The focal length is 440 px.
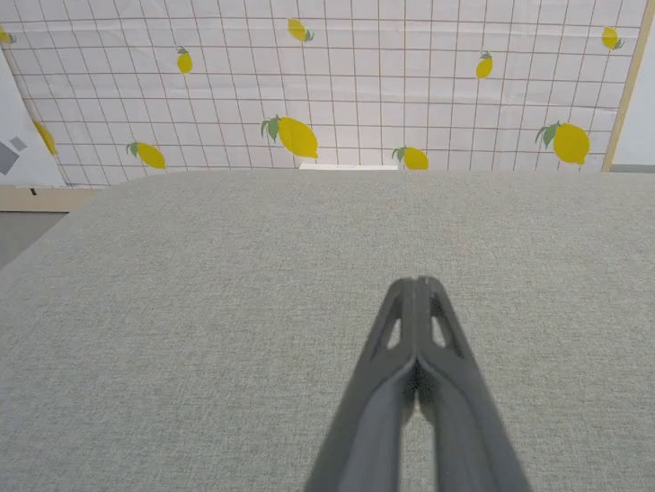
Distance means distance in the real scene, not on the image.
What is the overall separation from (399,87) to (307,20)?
0.194 m

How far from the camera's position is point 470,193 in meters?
0.375

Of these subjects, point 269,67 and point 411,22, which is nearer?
point 411,22

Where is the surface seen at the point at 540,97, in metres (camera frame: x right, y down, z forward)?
(0.394, -0.279, 0.780)

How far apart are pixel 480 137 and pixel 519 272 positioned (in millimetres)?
636

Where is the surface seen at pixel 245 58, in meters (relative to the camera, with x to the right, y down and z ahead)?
(-0.145, -0.341, 0.842)

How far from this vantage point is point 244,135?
930 mm

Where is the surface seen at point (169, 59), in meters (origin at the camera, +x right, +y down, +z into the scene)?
(-0.286, -0.341, 0.867)

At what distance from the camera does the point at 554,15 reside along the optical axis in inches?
27.76

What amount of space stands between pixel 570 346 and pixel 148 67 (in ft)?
2.929

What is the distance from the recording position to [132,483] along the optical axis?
201 millimetres

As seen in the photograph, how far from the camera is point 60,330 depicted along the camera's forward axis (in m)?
0.295

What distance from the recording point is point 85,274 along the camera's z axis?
1.128 feet

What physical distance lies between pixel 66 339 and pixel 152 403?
0.088 metres

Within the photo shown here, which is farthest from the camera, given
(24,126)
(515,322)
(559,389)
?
(24,126)

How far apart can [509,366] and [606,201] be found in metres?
0.213

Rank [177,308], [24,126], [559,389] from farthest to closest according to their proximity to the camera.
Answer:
1. [24,126]
2. [177,308]
3. [559,389]

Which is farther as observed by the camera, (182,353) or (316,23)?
(316,23)

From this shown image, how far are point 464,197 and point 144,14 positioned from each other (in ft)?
2.387

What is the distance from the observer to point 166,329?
27.8 cm

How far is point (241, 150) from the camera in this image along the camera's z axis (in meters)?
0.950

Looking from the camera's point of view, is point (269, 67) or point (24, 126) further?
point (24, 126)

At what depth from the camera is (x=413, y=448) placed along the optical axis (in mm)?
191
